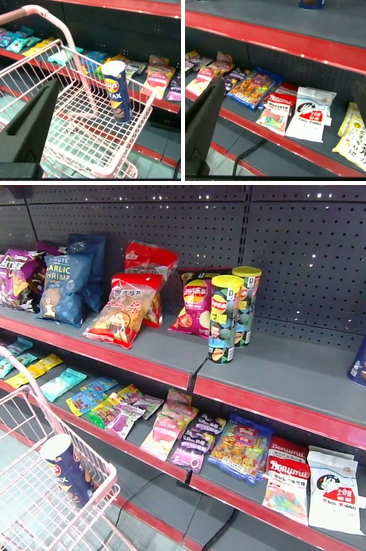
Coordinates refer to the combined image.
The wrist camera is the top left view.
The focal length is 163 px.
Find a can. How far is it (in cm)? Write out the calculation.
Pixel: (118, 98)
Opposite edges: (108, 93), (128, 90)
Size in the image = √((128 - 108)² + (93 - 90)²) = 20 px
True size ≈ 5.8 cm
Distance from the camera = focal length · true size / size in the image = 163 · 5.8 / 20 = 47.3 cm
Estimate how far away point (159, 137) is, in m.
1.062
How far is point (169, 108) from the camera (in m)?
0.755
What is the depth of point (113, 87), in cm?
45.4
